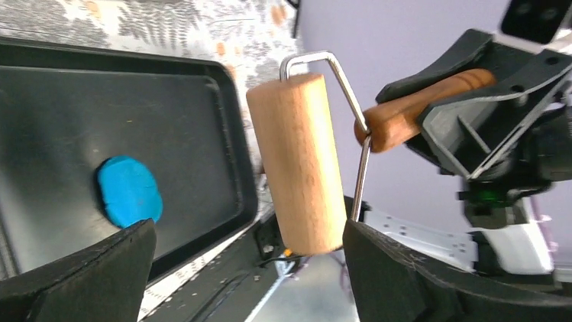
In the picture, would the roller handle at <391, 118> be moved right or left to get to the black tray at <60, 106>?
left
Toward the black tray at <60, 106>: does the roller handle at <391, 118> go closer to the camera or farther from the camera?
farther
